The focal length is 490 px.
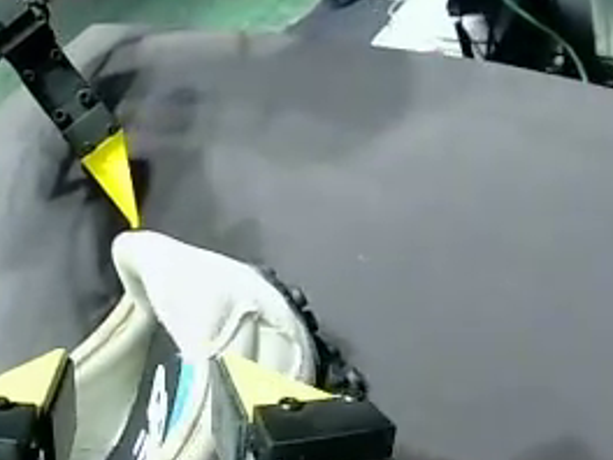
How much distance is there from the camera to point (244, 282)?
0.538ft

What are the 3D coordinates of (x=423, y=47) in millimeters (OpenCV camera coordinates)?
(194, -270, 712)

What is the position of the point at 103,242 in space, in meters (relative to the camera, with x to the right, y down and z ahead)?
(-0.153, 0.011, 0.351)

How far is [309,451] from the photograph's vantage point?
0.255 ft

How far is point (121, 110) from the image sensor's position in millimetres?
483

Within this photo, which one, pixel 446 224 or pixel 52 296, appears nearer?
pixel 446 224

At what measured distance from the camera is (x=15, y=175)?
49.1 cm

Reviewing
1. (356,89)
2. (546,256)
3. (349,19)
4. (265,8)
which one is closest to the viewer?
(546,256)

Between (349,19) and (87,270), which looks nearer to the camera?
(87,270)

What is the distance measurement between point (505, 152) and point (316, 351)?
0.162 metres

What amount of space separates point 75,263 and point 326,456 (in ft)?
1.059

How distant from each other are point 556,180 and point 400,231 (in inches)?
3.61

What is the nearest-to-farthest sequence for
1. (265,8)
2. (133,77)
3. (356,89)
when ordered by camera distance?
(356,89) → (133,77) → (265,8)

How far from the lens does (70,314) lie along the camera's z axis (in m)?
0.312

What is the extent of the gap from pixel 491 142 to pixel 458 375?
0.449ft

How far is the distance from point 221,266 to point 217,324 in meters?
0.023

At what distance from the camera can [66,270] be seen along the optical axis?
0.345 metres

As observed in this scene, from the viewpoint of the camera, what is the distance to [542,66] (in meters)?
0.611

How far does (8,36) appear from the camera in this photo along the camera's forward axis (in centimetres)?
14.8

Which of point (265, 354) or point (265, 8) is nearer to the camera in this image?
point (265, 354)

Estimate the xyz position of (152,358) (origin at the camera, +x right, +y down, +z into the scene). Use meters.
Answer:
(-0.059, 0.052, 0.185)

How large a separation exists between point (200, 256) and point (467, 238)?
145 mm

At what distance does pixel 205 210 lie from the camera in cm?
33.2
